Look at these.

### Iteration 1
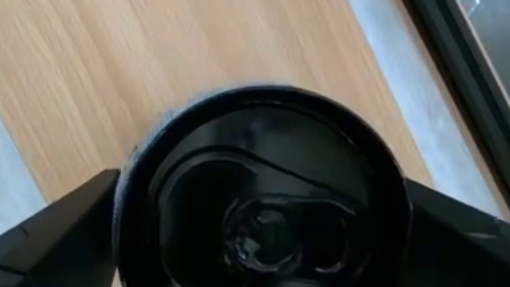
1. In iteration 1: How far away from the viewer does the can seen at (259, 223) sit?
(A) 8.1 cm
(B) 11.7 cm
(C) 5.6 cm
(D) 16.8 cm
(A)

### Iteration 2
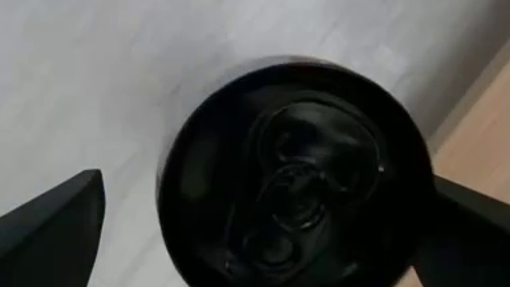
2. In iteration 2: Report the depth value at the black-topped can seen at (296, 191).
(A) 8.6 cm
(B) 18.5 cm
(A)
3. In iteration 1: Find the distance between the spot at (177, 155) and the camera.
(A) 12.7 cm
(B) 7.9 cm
(B)

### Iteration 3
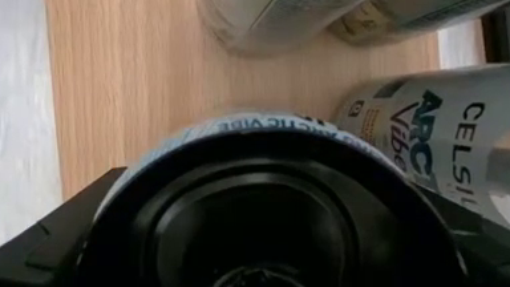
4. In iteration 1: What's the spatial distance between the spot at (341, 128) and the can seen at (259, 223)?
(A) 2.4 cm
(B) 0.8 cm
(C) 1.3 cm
(A)
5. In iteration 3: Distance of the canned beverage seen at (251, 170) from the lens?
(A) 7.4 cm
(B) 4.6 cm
(A)

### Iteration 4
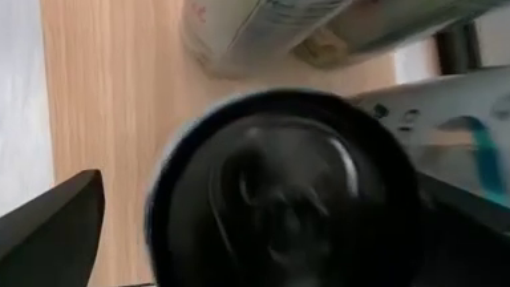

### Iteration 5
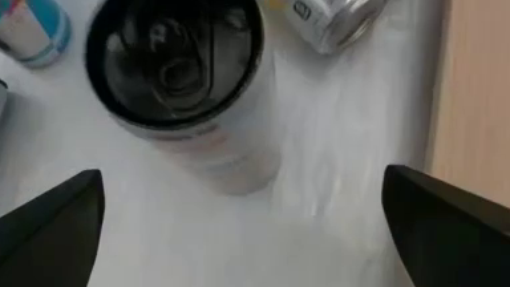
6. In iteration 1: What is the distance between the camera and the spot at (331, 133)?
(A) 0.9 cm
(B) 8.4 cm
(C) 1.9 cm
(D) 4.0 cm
(B)
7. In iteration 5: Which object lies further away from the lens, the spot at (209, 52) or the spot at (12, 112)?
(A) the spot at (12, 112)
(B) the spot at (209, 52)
(A)

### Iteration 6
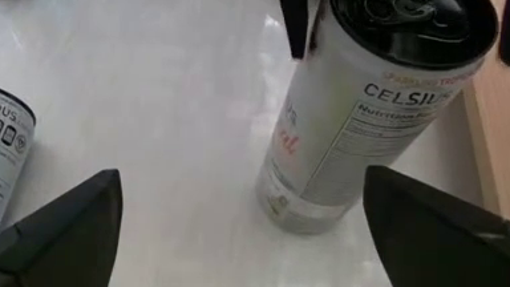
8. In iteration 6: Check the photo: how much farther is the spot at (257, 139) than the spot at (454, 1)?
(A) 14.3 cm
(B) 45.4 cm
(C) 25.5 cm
(A)
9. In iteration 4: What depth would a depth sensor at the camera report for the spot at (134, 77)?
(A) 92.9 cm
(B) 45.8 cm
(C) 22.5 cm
(C)
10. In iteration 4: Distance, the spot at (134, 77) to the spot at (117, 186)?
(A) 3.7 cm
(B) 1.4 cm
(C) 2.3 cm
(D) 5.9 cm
(D)
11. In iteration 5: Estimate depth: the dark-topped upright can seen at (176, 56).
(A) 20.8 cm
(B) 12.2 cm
(B)
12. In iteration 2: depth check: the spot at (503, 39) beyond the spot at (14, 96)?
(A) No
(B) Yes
(B)
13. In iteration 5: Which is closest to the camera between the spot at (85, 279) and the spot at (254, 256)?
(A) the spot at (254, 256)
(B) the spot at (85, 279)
(B)
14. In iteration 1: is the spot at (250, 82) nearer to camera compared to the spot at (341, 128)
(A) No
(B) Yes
(A)
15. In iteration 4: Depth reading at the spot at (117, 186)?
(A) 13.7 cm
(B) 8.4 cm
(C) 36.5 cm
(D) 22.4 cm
(D)
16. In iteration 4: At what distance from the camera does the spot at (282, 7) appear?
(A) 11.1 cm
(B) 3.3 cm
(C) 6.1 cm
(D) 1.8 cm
(A)
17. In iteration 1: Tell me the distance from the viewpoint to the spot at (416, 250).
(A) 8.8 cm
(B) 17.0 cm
(A)
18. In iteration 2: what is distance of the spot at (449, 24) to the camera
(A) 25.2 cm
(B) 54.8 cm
(A)
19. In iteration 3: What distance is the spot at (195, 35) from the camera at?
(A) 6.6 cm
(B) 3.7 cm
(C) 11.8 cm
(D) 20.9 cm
(D)
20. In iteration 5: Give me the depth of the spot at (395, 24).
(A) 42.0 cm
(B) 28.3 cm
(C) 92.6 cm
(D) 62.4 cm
(B)
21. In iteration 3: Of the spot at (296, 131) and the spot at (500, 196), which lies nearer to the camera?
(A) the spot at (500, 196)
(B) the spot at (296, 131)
(B)
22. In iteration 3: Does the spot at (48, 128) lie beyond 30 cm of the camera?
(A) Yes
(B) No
(B)
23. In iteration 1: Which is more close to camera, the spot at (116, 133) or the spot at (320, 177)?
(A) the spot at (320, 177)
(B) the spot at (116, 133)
(A)
